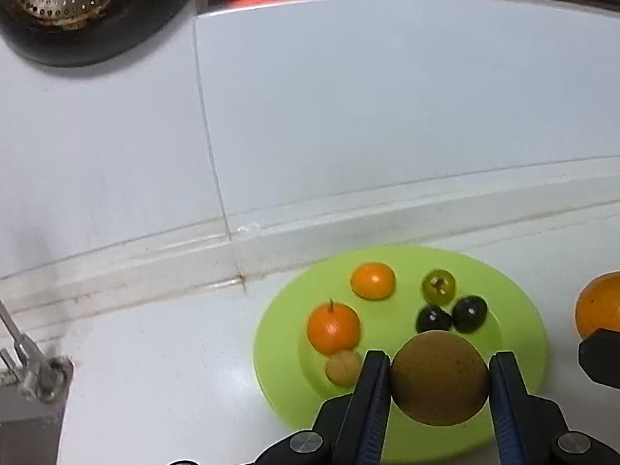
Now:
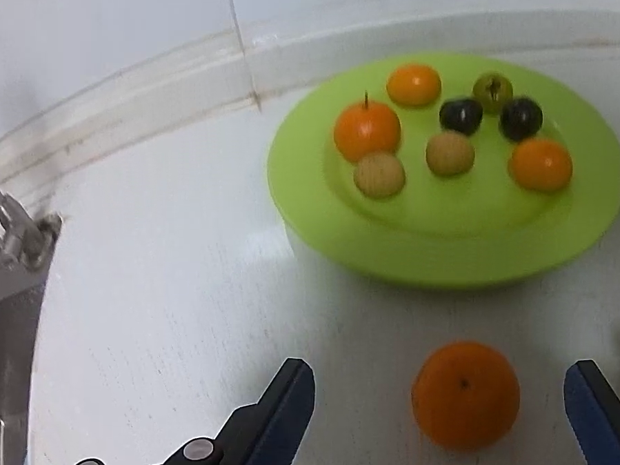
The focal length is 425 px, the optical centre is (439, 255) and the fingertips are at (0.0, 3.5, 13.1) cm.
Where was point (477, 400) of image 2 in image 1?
out of view
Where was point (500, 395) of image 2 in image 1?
out of view
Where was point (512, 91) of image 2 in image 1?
[456, 285]
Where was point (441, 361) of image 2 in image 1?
out of view
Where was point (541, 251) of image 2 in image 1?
[477, 430]
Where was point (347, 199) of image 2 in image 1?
[318, 387]
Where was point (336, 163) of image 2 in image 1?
[309, 354]
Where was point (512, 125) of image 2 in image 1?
[461, 318]
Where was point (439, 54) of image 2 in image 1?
[397, 244]
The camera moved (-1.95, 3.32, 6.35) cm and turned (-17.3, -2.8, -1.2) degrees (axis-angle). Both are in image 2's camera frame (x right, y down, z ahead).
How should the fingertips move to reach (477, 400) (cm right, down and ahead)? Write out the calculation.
In image 1: out of view, so can't triangulate
Estimated depth ≈ 13.9 cm
Right of the camera ≈ 1.3 cm
Down from the camera ≈ 4.9 cm
Offset = (right, down, depth) − fingertips = (1.3, 4.9, 13.9) − (0.0, 3.5, 13.1) = (1.3, 1.4, 0.8) cm
If I closed now, would that point be between the fingertips? maybe
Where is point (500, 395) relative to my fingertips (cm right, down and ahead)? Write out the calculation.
In image 1: out of view, so can't triangulate
Estimated depth ≈ 14.2 cm
Right of the camera ≈ 2.1 cm
Down from the camera ≈ 4.9 cm
Offset = (right, down, depth) − fingertips = (2.1, 4.9, 14.2) − (0.0, 3.5, 13.1) = (2.1, 1.4, 1.1) cm
If I closed now, would that point be between the fingertips? maybe
